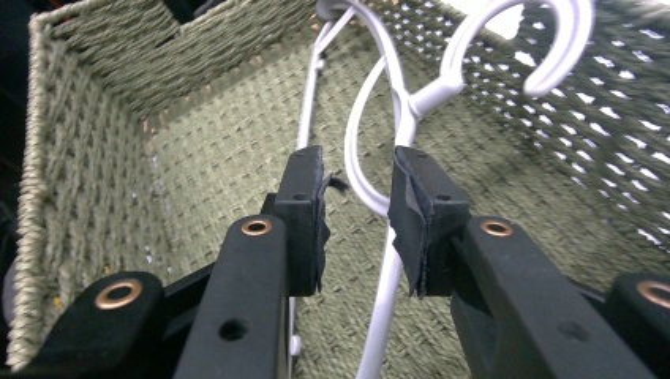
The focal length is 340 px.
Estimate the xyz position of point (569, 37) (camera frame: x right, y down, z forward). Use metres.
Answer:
(0.097, -0.063, 0.140)

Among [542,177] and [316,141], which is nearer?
[542,177]

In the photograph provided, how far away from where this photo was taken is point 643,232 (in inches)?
7.63

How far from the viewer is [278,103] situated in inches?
12.48

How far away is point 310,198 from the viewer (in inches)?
3.29

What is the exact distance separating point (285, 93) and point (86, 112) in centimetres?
15.7

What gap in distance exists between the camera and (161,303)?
6.4cm

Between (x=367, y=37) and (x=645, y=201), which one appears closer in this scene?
(x=645, y=201)

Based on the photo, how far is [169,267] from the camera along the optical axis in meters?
0.248

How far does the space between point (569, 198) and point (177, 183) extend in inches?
11.60

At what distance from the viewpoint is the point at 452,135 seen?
26.0 cm

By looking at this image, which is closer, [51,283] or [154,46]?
[51,283]

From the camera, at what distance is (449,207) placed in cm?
8.2

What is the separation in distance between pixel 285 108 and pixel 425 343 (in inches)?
8.74

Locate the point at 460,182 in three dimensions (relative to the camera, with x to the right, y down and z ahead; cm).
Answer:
(8.7, -0.5, 23.9)

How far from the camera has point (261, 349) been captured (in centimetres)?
4.9

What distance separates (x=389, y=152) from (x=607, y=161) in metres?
0.134
